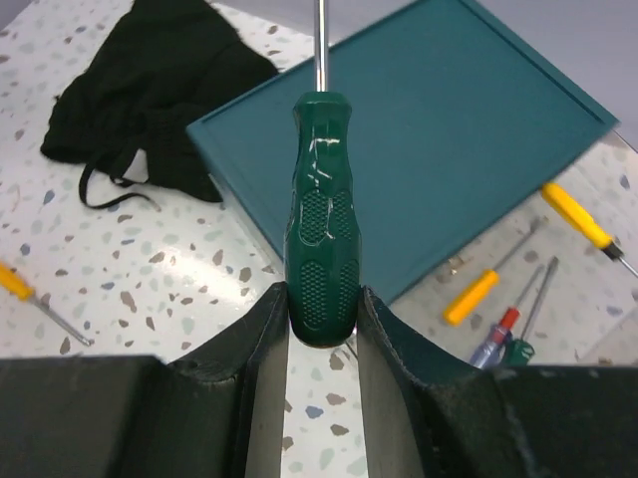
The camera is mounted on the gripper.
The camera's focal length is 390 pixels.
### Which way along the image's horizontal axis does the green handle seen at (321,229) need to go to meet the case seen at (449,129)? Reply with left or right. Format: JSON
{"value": "right"}

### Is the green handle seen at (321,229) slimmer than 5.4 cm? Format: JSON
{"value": true}

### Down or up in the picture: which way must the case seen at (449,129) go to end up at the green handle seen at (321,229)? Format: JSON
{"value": "down"}

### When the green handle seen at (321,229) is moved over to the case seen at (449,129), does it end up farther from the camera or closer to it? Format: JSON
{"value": "farther"}

